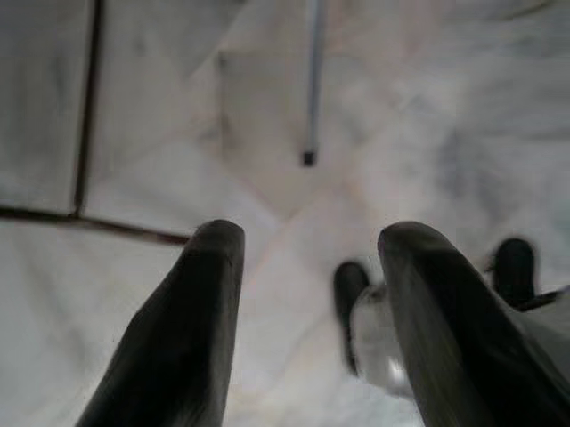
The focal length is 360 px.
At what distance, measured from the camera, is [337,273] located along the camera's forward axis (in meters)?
0.631

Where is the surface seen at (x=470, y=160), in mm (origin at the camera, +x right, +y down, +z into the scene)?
(320, -94, 638)

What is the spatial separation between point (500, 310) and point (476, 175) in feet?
2.122

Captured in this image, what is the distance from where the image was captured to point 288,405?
2.070 ft

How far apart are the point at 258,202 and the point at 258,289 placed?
0.505 ft

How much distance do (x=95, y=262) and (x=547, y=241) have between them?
0.802 meters

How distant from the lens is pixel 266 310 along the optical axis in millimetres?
637

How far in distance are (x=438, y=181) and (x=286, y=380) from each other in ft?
1.439

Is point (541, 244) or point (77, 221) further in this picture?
point (541, 244)

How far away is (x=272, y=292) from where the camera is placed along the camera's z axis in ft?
2.094

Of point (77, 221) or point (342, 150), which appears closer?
point (77, 221)

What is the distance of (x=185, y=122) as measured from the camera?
2.210 feet

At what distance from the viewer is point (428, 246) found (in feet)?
0.265

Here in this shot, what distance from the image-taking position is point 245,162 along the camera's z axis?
65.1cm

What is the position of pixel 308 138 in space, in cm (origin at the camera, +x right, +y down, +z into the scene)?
(3.4, -13.1, 63.0)

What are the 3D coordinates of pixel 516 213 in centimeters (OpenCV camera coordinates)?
(39.4, 0.0, 62.8)

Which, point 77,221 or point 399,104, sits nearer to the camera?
point 77,221

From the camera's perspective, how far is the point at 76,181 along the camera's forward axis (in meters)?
0.542

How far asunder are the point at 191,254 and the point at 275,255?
1.860 ft

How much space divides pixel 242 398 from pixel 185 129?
1.622ft

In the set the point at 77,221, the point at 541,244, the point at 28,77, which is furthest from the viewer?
the point at 28,77

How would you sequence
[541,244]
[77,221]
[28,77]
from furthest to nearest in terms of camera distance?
1. [28,77]
2. [541,244]
3. [77,221]

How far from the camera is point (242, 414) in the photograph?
63.5 centimetres
